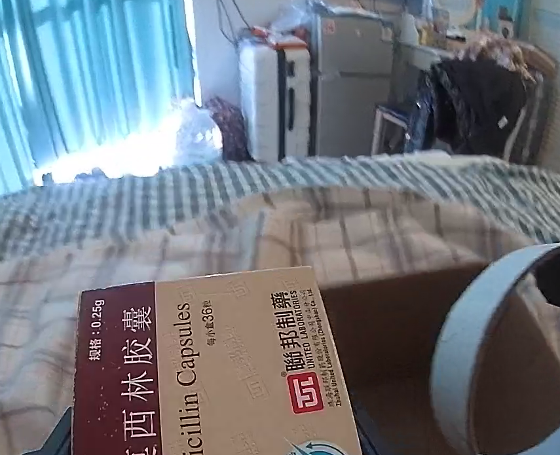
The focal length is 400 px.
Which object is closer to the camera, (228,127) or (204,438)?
(204,438)

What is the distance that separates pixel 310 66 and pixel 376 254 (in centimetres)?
164.5

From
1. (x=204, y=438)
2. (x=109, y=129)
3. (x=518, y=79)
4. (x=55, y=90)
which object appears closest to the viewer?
(x=204, y=438)

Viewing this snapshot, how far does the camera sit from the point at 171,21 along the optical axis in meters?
1.947

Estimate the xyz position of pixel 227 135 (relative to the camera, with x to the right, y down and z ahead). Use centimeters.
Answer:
(-24.8, -46.5, 196.9)

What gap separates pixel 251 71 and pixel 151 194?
1.477 metres

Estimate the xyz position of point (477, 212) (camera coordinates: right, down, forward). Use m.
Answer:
(0.201, -0.024, 0.378)

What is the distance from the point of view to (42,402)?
7.61 inches

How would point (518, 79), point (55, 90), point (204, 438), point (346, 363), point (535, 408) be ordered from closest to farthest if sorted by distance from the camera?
point (204, 438) → point (535, 408) → point (346, 363) → point (518, 79) → point (55, 90)

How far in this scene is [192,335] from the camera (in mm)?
99

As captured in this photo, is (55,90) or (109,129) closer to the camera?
(55,90)

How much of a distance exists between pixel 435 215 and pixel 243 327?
1.100ft

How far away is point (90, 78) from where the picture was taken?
1.940 meters

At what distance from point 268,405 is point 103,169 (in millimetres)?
2094

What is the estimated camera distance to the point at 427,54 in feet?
6.177

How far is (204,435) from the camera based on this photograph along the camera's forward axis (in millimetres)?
82

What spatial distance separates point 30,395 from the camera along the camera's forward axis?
0.196 m

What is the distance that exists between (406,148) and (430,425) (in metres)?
1.209

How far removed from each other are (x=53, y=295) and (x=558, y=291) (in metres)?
0.362

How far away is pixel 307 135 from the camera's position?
1951mm

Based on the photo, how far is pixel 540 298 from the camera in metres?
0.312

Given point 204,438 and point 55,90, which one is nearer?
point 204,438

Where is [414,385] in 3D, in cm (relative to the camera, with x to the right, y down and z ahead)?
(10.4, 11.2, 27.3)
